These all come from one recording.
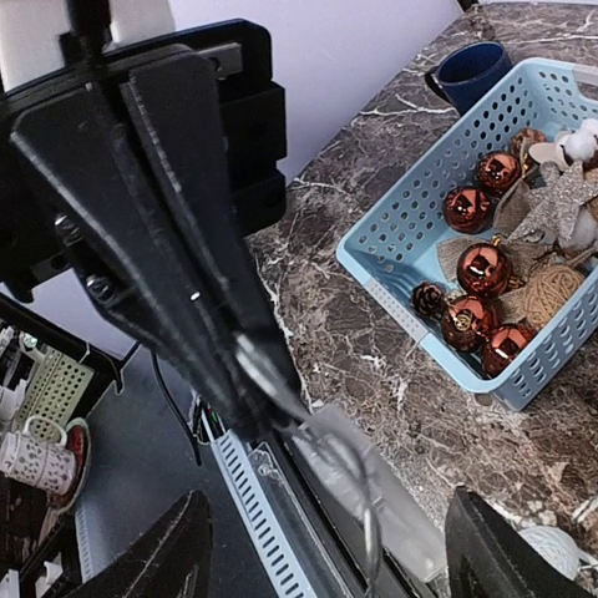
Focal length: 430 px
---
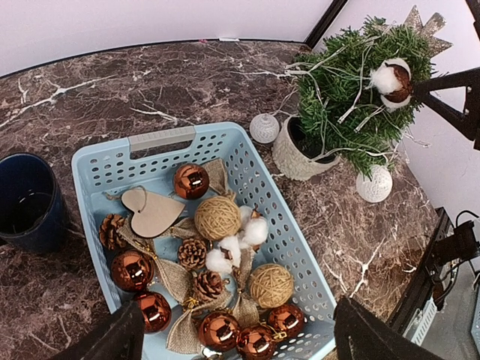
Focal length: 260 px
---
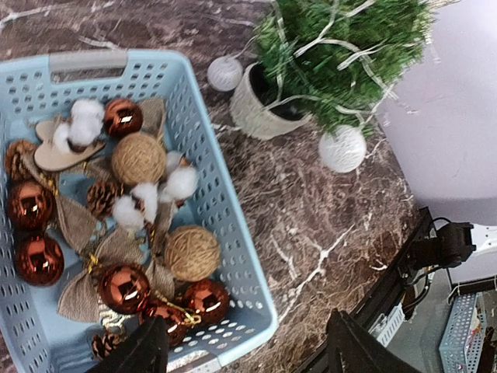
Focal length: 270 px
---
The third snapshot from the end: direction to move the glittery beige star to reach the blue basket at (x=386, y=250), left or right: left
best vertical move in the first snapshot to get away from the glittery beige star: down
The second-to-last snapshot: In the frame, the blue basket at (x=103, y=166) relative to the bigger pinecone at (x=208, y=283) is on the left.
